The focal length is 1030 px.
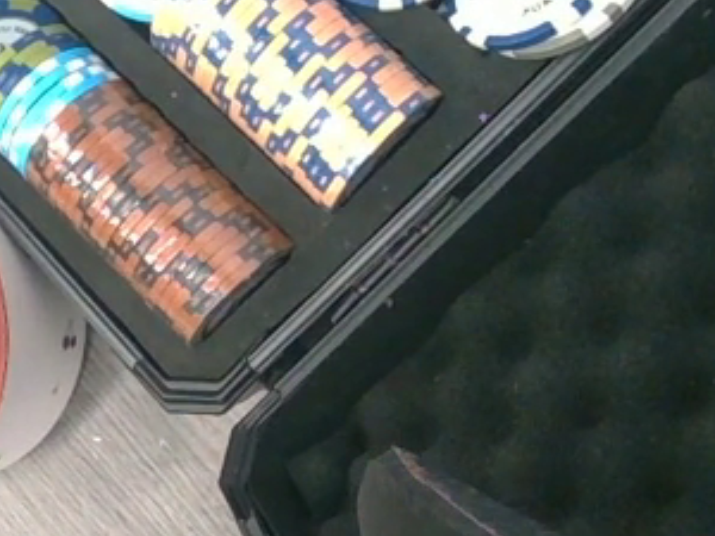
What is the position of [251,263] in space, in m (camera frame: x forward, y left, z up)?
(0.263, 0.027, 0.001)

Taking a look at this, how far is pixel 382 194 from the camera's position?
270 mm

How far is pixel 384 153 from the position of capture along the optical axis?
266 mm

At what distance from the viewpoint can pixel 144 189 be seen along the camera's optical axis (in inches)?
10.45

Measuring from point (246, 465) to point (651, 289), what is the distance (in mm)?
103

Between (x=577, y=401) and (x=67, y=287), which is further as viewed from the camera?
(x=67, y=287)

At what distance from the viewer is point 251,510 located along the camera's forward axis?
259 millimetres

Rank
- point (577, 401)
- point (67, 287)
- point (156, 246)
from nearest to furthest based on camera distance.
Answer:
1. point (577, 401)
2. point (156, 246)
3. point (67, 287)

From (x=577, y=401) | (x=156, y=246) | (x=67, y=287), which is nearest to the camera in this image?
(x=577, y=401)

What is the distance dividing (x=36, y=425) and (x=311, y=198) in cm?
11.9

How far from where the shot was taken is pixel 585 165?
0.263 metres

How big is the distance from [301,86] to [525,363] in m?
0.083

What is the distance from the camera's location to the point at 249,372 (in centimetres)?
27.7

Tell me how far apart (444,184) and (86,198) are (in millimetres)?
91

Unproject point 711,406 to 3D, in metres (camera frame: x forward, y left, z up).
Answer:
(0.228, -0.068, -0.028)

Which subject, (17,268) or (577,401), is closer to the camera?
(577,401)

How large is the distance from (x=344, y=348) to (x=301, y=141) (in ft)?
0.173

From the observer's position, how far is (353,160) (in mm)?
255

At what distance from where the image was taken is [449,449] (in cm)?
25.9

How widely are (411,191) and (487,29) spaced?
41 mm

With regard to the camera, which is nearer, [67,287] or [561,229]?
[561,229]

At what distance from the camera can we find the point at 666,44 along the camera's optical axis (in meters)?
0.254

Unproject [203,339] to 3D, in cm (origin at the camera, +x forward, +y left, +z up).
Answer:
(28.0, 4.2, -1.9)
